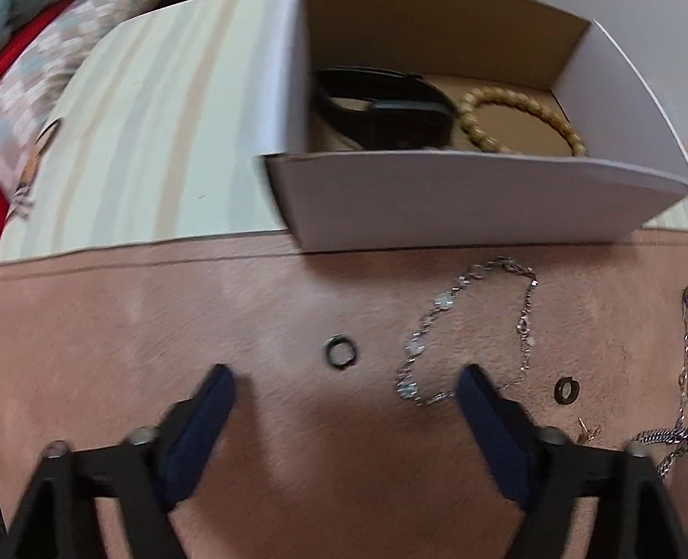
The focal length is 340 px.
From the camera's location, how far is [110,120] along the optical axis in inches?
6.73

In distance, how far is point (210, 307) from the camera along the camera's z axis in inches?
5.39

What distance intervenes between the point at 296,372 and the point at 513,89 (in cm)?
21.2

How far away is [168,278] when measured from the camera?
0.14 metres

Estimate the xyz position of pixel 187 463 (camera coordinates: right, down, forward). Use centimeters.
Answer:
(-4.0, 4.7, 6.9)

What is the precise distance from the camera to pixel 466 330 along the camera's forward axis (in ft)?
0.44

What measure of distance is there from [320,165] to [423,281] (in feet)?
0.26

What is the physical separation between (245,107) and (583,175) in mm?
172

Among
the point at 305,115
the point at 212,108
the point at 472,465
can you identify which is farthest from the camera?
the point at 212,108

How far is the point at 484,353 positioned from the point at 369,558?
4.14 inches

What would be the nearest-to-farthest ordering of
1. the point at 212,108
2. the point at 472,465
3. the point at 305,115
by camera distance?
the point at 472,465 → the point at 305,115 → the point at 212,108

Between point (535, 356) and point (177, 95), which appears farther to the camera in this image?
point (177, 95)

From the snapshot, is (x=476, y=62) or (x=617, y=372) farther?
(x=476, y=62)

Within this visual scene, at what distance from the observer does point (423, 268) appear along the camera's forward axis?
0.14 metres

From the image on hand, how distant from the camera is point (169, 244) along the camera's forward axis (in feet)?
0.48

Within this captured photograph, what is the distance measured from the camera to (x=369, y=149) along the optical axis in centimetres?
14.8

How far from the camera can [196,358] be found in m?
0.13

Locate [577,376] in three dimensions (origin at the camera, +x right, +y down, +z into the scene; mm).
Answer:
(113, 47, 127)

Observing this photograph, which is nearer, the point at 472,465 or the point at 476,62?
the point at 472,465

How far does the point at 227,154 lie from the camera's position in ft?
0.52

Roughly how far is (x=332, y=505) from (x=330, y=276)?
0.10 meters

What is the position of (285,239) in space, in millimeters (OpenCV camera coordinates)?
(-26, -18, 146)

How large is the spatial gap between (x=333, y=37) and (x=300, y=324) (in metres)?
0.15
